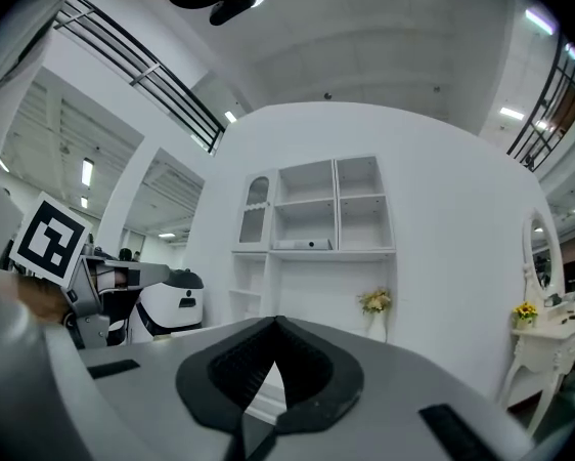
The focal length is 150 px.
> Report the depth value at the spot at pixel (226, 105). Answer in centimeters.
306.2 cm.
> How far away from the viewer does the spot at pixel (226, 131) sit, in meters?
2.394 m.
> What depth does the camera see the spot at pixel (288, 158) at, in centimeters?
148.3 cm.
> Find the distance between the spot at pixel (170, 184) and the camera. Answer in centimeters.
233.4 cm.
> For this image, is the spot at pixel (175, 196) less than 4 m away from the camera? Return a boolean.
True
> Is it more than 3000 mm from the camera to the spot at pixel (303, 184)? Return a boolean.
False
